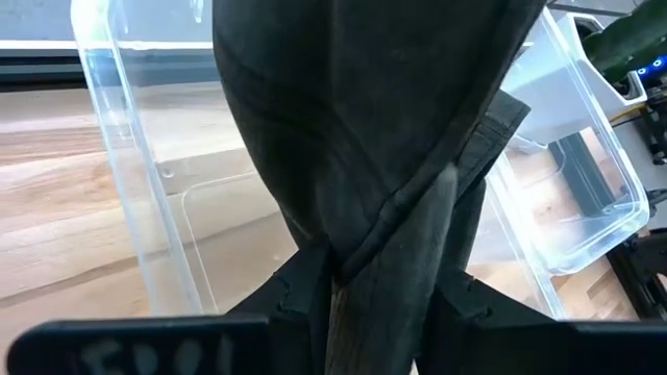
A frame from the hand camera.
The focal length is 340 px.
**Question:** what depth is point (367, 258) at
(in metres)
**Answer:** Roughly 0.080 metres from the viewpoint.

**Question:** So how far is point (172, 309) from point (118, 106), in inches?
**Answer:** Somewhere around 6.3 inches.

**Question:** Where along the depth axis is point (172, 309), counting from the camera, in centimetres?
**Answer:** Close to 23.3 centimetres.

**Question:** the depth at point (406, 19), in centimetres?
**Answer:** 6.7 centimetres or so.

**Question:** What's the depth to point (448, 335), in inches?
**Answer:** It's roughly 2.7 inches from the lens.

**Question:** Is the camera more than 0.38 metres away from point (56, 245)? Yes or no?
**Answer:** No

